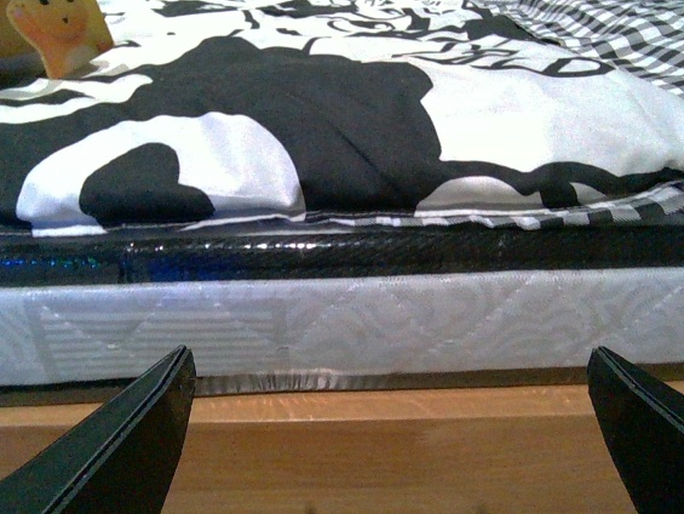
Could you estimate how far the point at (x=328, y=347) is from the camera? About 8.8 inches from the camera.
What's the z-distance of the point at (x=391, y=315) from the camera? Estimated at 8.5 inches.
Taking depth into account, what's the distance between the point at (x=355, y=182) and the point at (x=328, y=347)? I'd say 3.0 inches.
Say how far the point at (x=391, y=315) is from the point at (x=446, y=302). That's roughly 1.0 inches.
please estimate depth for the point at (x=664, y=158) Close to 8.4 inches.
So how far away from us is the point at (x=355, y=182) in this picture? I'd say 8.1 inches.
